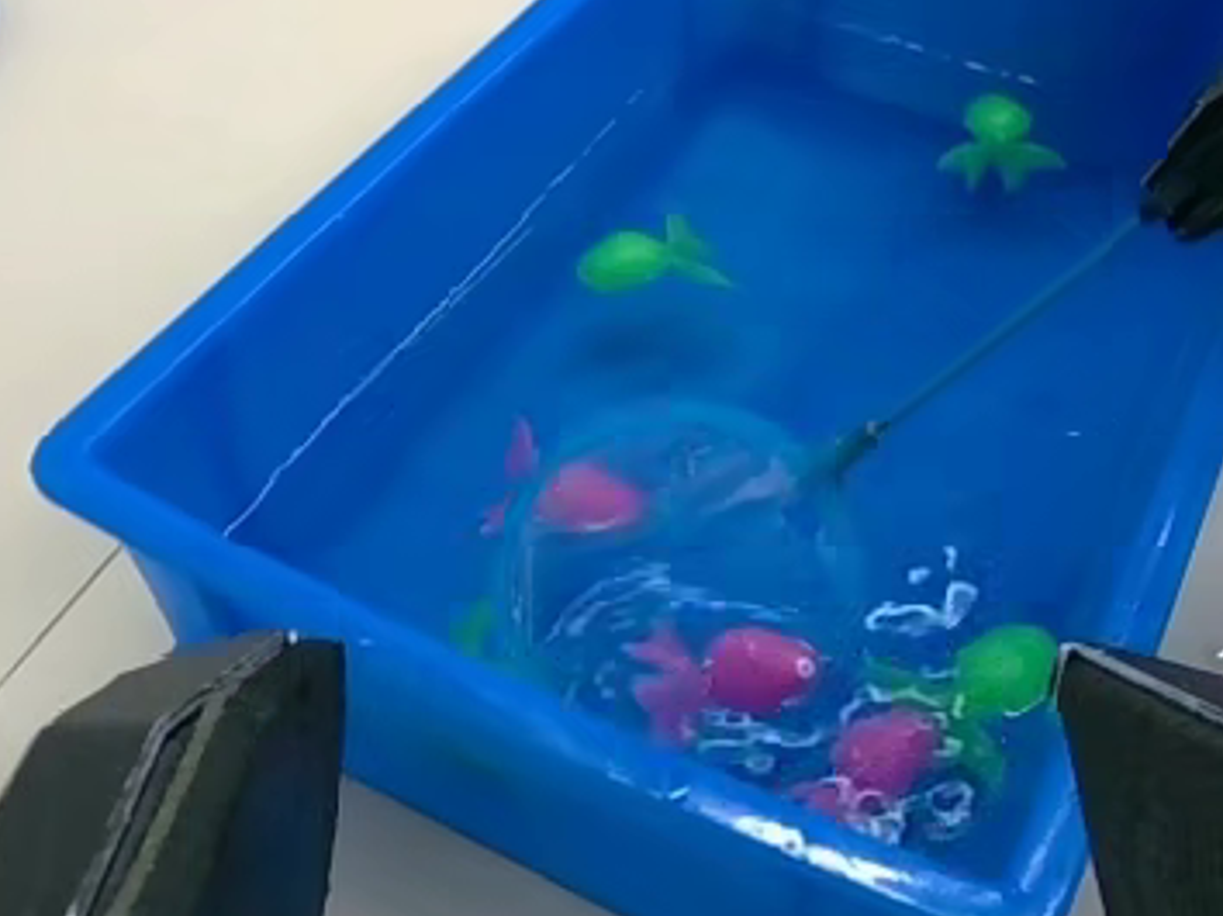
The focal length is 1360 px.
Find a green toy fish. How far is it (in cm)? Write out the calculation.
Pixel: (996, 119)
Edge pixels: (964, 111), (1018, 187)
Apparent size = √((1018 − 964)² + (187 − 111)²) = 93 px
Actual size ≈ 2.8 cm
Distance = focal length × actual size ÷ apparent size = 1360 × 2.8 ÷ 93 = 40.9 cm
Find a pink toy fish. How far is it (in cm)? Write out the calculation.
Pixel: (889, 748)
Edge pixels: (834, 753), (934, 753)
Apparent size = 934 − 834 = 100 px
Actual size ≈ 1.9 cm
Distance = focal length × actual size ÷ apparent size = 1360 × 1.9 ÷ 100 = 25.8 cm
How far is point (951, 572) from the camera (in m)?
0.293
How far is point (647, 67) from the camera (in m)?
0.373
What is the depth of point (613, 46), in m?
0.351
